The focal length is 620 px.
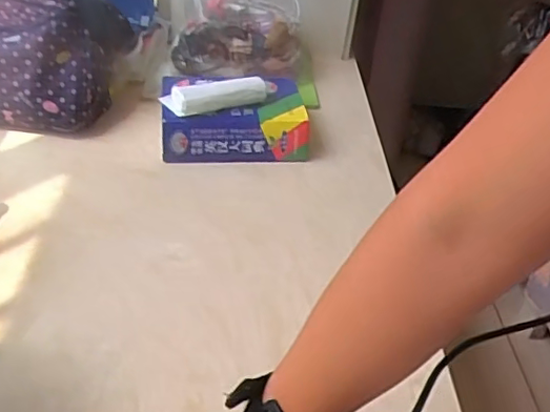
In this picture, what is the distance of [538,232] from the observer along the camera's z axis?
0.269m

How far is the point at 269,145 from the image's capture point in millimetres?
909

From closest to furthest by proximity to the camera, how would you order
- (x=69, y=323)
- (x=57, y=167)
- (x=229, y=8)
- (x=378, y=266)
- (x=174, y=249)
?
(x=378, y=266) < (x=69, y=323) < (x=174, y=249) < (x=57, y=167) < (x=229, y=8)

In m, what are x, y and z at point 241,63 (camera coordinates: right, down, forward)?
(-0.060, -0.253, 1.096)

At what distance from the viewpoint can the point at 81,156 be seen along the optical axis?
0.882 metres

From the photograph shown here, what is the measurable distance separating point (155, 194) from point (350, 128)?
350 mm

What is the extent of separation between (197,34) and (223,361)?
2.183 ft

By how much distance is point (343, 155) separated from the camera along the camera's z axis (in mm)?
950

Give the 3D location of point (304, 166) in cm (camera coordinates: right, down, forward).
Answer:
(4.3, -5.8, 92.0)

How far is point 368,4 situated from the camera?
1.353 m

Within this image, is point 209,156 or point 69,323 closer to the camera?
point 69,323

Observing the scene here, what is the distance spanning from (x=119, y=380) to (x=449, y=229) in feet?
1.318

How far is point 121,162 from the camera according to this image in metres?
0.884

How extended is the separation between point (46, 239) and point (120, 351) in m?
0.204

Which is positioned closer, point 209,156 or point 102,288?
point 102,288

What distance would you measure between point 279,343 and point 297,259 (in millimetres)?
126

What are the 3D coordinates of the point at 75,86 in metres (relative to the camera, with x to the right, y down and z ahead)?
(-0.292, -0.175, 0.901)

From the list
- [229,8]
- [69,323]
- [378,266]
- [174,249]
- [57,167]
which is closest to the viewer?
[378,266]

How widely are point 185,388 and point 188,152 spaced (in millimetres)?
396

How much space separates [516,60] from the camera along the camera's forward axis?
173.6 cm

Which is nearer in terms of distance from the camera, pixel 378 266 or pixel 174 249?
pixel 378 266

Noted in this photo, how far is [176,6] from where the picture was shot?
1.232 meters

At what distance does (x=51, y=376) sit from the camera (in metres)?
0.580
